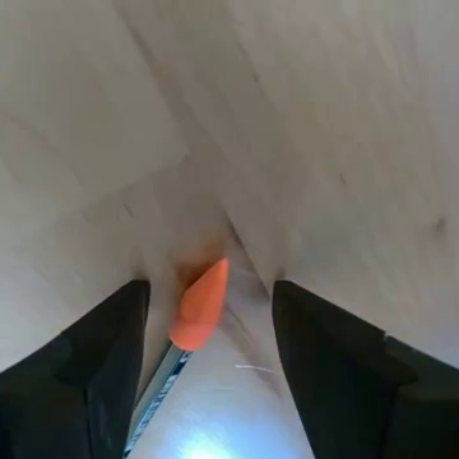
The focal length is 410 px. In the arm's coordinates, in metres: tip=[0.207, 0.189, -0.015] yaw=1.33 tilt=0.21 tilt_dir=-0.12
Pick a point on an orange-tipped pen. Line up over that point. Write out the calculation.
Orange-tipped pen: pixel (199, 306)
Going straight down, the gripper lands at: (211, 300)
Offset right in the image ~ -0.003 m
Offset up in the image ~ -0.001 m
Image right, in the arm's axes = (cos(yaw), sin(yaw)) = (cos(1.33), sin(1.33)) = (0.238, 0.971)
Image up, in the arm's axes = (-sin(yaw), cos(yaw)) = (-0.971, 0.238)
Move = offset right * image right + offset up * image up = -0.003 * (0.238, 0.971) + (-0.001) * (-0.971, 0.238) = (0.000, -0.003) m
New position = tip + move = (0.207, 0.189) + (0.000, -0.003) = (0.207, 0.186) m
Length of the move = sqrt(0.000**2 + (-0.003)**2) = 0.003 m
Lined up to begin with (within 0.02 m)? 0.003 < 0.02, so yes
